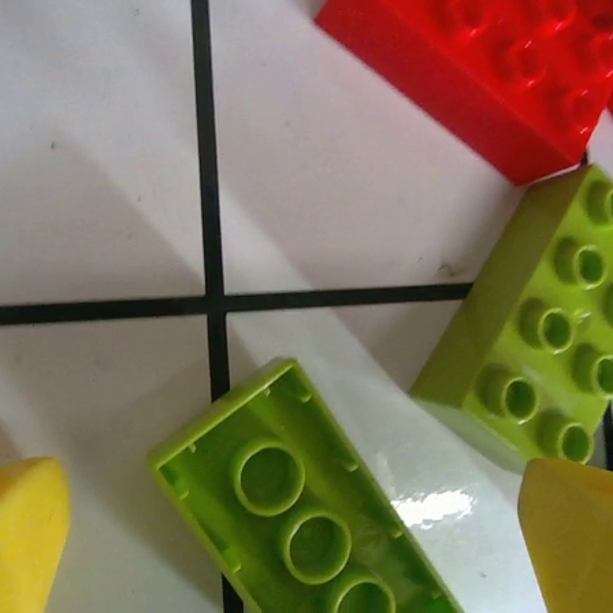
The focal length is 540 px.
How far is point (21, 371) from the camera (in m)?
0.096
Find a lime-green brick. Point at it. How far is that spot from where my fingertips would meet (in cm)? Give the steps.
Where the fingertips would meet: at (292, 484), depth ≈ 9.4 cm
Lime-green brick: at (264, 476), depth ≈ 10.0 cm
Forward = object depth - fingertip depth = 10.0 - 9.4 = 0.6 cm
Right of the fingertips ≈ -0.5 cm
Down from the fingertips ≈ 0.1 cm
Straight-line distance = √(forward² + right² + down²) = √(0.6² + (-0.5)² + 0.1²) = 0.8 cm
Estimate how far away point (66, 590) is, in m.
0.096
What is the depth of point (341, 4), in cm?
11.0
